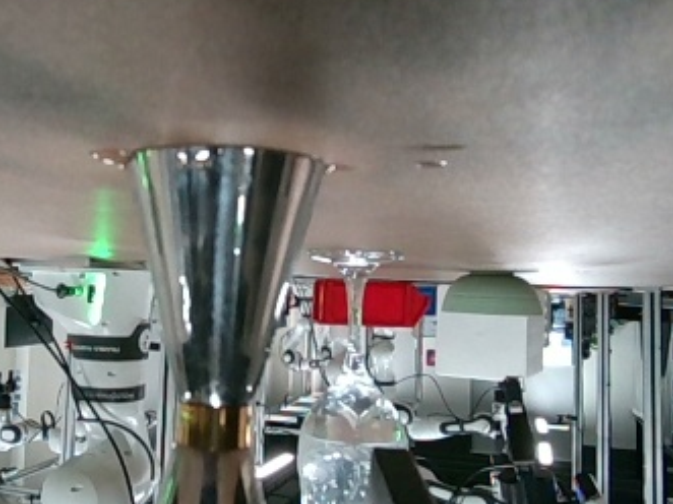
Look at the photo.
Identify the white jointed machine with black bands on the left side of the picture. A robot arm
Between the spot at pixel (240, 141) and the spot at pixel (106, 45), which is at greater depth? Answer in a sentence. Of the spot at pixel (240, 141) and the spot at pixel (106, 45), the one sitting further away is the spot at pixel (240, 141).
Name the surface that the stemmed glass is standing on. A greyish tabletop
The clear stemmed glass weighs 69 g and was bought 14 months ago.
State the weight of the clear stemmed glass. 69 g
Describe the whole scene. The view is upside down, showing a tabletop with a shiny metal jigger close to the camera and a clear stemmed glass behind it. Further back are a red object, a pale green and white object, and a white robot arm with a green light. The background looks like a lab or workshop with metal frames, cables and bright lights.
